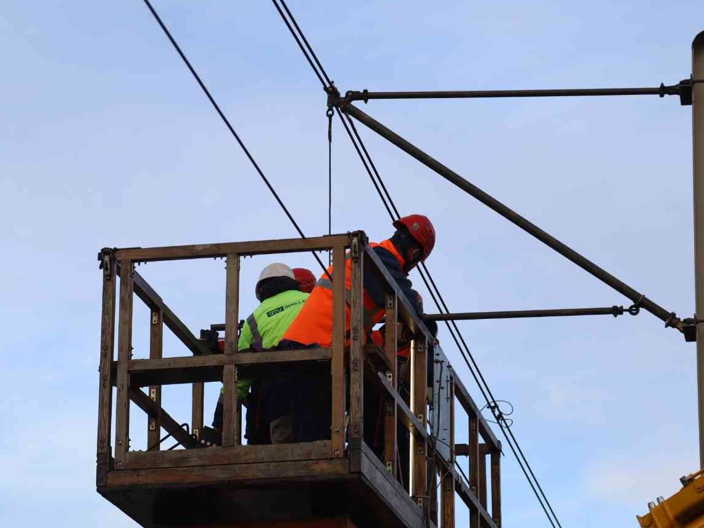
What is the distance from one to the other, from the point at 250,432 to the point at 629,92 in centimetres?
383

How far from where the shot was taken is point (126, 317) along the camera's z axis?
1272cm

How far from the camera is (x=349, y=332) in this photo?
12.7 meters

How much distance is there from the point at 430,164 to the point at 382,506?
2.76m

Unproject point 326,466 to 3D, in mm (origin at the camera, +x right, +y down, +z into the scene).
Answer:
(-168, 1317, 12103)

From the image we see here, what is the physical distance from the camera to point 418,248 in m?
14.2

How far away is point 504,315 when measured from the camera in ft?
46.8

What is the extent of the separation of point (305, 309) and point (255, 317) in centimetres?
86

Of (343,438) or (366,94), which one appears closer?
(343,438)

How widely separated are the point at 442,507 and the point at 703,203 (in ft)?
11.0

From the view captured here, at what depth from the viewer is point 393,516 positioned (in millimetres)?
13006

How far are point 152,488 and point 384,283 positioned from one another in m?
2.27

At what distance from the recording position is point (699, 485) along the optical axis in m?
11.7

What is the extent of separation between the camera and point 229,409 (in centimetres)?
1224

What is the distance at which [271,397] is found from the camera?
13.4m

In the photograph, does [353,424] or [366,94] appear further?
[366,94]

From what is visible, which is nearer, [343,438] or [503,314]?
[343,438]

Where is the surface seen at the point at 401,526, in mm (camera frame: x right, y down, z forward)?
(351, 1865, 13232)

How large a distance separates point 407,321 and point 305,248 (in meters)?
1.72

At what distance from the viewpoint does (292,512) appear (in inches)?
505

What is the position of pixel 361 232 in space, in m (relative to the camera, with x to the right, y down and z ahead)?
(0.07, -0.21, 12.61)
